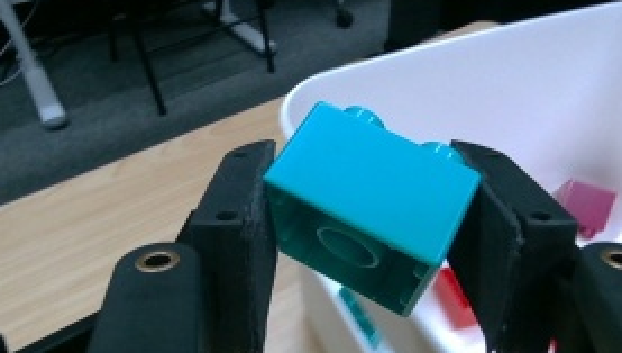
For my depth test, please say which of the teal brick located at (371, 205) and point (346, 77) is the farther object.
point (346, 77)
For my depth test, please say which of point (522, 333) and point (200, 68) is the farther object.
point (200, 68)
For my depth test, please say which of point (369, 48) and point (129, 275) is the farther object.
point (369, 48)
